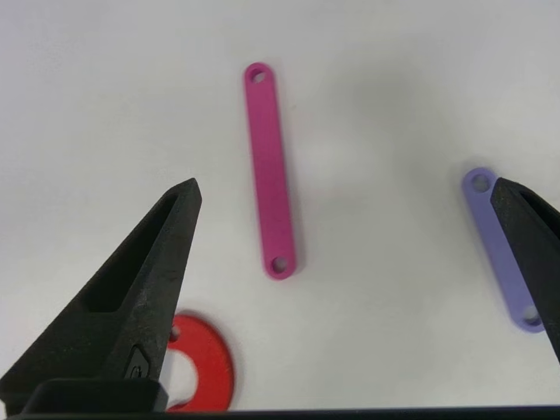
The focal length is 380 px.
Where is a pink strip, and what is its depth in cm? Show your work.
Position in the image: (276, 231)
Edge pixels: (258, 62), (281, 279)
Span in pixels = √((281 - 258)² + (279 - 62)²) = 218 px
Real span ≈ 13.7 cm
Distance from the camera = focal length × real span / span in pixels = 380 × 13.7 / 218 = 23.9 cm
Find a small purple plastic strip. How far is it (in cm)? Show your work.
Position in the image: (478, 182)
Edge pixels: (475, 169), (525, 330)
Span in pixels = √((525 - 475)² + (330 - 169)²) = 169 px
Real span ≈ 8.7 cm
Distance from the camera = focal length × real span / span in pixels = 380 × 8.7 / 169 = 19.6 cm
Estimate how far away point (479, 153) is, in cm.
20.8
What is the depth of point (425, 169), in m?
0.213
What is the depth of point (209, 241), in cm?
23.5
